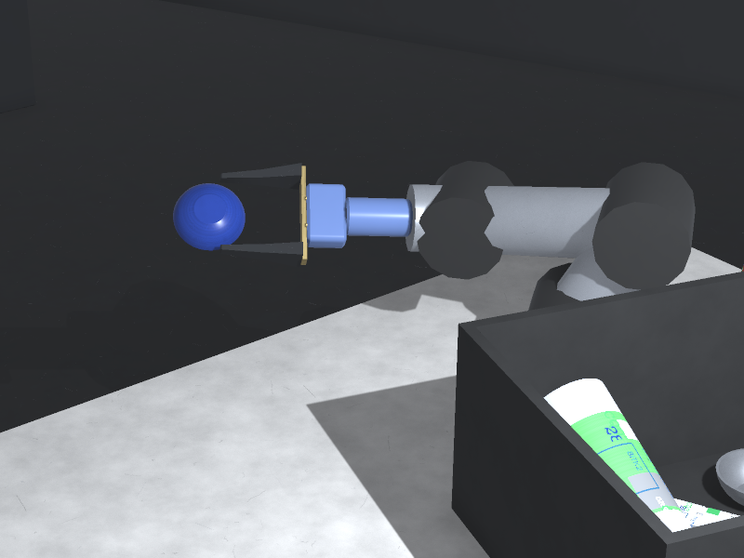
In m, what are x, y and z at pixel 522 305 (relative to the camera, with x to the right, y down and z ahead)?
(0.196, 0.035, 2.171)

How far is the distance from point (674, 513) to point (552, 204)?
0.457m

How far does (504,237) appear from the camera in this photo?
6.289 ft

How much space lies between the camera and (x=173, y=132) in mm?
4465

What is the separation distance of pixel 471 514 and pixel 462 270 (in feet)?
1.170

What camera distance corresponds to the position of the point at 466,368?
1.655 meters

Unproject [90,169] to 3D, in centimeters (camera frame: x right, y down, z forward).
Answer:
(-71.4, -27.7, 423.0)

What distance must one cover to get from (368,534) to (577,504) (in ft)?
1.028

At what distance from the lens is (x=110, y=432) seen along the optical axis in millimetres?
1881

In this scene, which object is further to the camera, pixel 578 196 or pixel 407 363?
pixel 407 363

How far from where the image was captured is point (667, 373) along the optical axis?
5.808 feet

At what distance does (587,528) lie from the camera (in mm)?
1455

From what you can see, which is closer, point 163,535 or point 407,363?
point 163,535

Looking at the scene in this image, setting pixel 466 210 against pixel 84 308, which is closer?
pixel 466 210

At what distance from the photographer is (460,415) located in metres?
1.688

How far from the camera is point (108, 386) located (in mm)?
3255

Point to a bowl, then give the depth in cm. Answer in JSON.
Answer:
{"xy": [208, 217], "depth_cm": 193.4}

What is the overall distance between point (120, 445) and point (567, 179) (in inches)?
98.80
